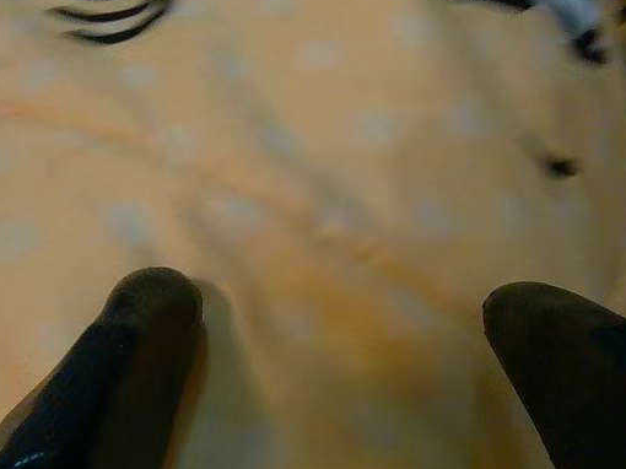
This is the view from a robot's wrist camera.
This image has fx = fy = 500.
is pixel [21, 362] behind pixel [108, 37] depth-wise no
Give an estimate of the distance between pixel [328, 50] and pixel [469, 257]. Roughly is fine. 6cm
Estimate the distance from the camera to pixel [522, 166]. Roughly is fine. 13cm
What distance separates pixel [328, 50] from the camera? Roughly is fine. 13cm
Estimate the camera's range to pixel [469, 257]. Roughly is fine. 12cm
Estimate the camera's range to pixel [147, 47]. Roughly is fine. 13cm
